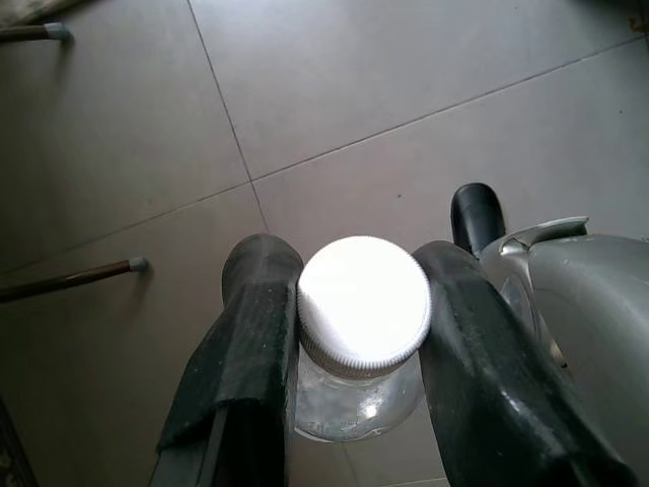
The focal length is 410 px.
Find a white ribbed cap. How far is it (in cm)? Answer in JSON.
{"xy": [363, 289], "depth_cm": 8.1}
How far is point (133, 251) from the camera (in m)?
0.771
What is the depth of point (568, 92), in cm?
57.7
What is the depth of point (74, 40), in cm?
70.9
